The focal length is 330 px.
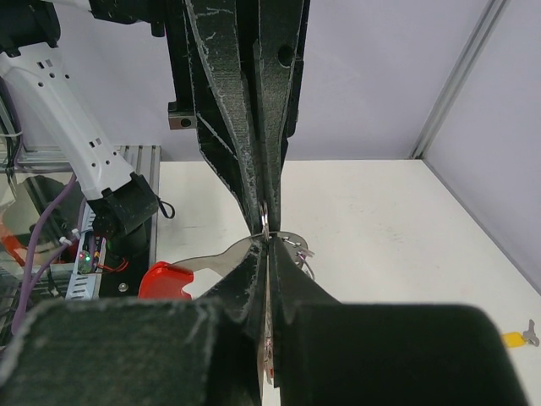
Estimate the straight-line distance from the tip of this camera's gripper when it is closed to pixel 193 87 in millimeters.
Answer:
90

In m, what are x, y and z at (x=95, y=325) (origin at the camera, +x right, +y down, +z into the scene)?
(-0.018, 0.012, 0.033)

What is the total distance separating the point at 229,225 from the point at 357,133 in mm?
464

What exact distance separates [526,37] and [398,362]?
34.56 inches

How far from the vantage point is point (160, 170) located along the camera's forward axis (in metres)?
0.727

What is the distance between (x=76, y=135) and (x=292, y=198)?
43.4cm

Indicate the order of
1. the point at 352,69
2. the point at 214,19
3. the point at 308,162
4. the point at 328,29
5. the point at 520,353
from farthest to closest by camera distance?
the point at 308,162
the point at 352,69
the point at 328,29
the point at 520,353
the point at 214,19

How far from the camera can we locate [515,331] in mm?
555

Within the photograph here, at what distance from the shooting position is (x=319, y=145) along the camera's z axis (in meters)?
0.891

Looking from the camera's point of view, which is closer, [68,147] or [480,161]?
[68,147]

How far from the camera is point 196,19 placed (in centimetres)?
13.3

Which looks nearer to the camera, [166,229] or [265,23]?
[265,23]

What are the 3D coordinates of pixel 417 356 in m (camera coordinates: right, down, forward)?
(0.014, 0.014, 0.031)

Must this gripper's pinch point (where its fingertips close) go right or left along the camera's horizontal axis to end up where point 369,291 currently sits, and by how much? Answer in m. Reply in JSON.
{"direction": "right", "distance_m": 0.173}

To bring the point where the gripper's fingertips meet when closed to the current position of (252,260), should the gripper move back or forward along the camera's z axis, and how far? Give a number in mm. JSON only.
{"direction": "back", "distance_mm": 38}

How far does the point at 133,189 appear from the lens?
0.471 m

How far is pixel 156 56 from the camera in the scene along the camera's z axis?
652mm

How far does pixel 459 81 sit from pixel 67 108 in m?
0.843

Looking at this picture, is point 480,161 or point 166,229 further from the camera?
point 480,161

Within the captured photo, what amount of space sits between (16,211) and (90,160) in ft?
1.431

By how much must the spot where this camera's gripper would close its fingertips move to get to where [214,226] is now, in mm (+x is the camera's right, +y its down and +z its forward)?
(-109, 22, 481)

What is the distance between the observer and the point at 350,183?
0.792 m

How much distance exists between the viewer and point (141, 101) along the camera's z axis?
712mm

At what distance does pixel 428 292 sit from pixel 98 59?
2.505ft

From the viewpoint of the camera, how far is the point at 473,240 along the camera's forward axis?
70.9 cm

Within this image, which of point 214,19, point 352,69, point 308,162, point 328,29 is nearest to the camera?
point 214,19

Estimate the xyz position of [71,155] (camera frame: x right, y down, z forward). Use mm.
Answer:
(-259, -65, 422)
